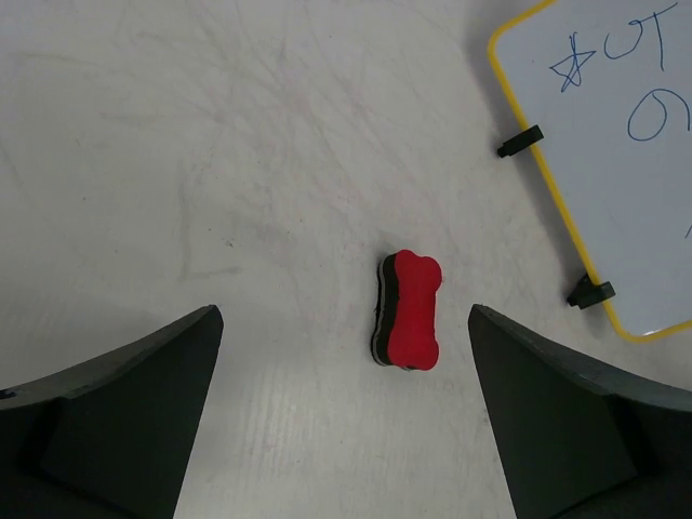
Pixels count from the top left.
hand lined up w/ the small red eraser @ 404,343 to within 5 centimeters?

no

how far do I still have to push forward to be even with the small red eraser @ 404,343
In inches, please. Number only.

1.6

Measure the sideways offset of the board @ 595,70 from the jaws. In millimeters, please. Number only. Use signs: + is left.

-203

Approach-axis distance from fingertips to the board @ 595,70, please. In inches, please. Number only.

10.2

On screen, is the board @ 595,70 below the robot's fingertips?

no

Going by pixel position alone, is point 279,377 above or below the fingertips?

below

